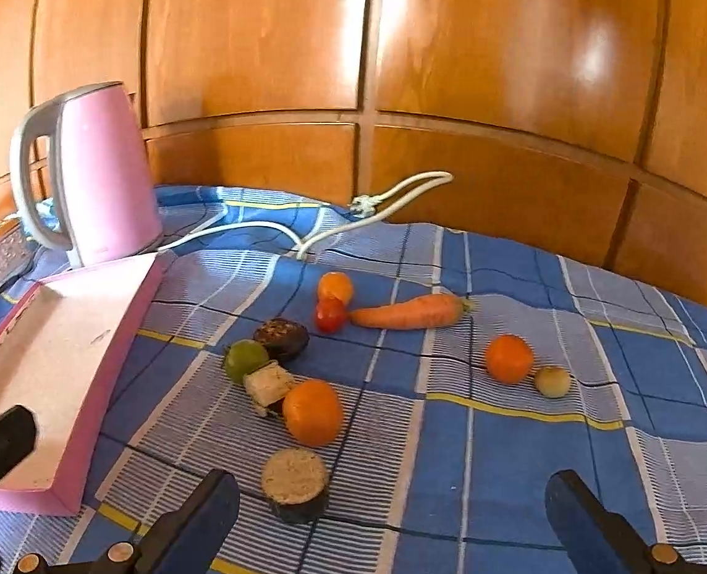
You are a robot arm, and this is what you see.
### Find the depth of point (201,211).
From the viewpoint of this photo, point (201,211) is 56.7 cm away.

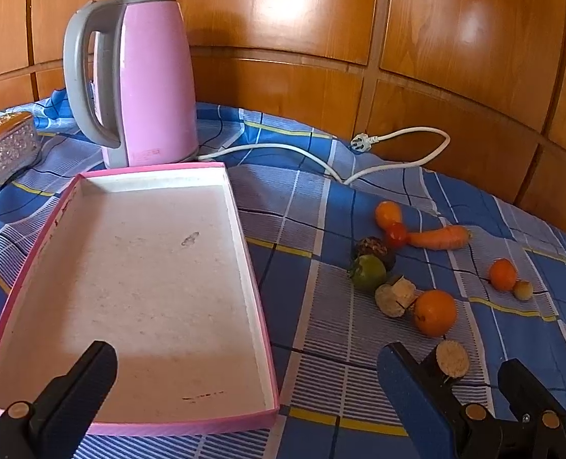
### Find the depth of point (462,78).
From the viewpoint of this photo, point (462,78) is 43.6 cm away.

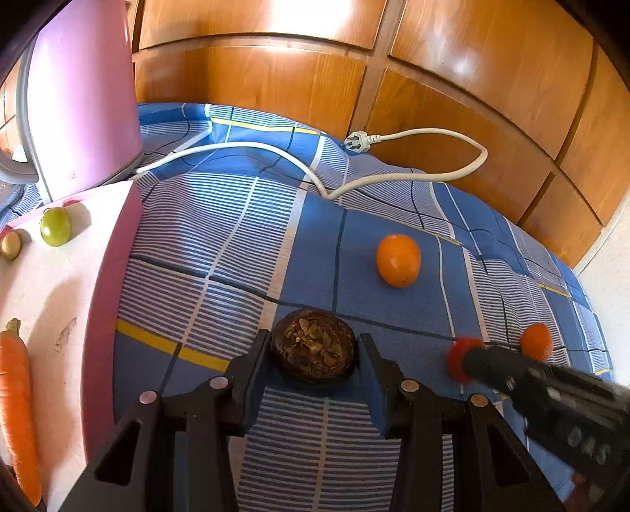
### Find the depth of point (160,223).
From the viewpoint of this photo, point (160,223) is 15.0 cm away.

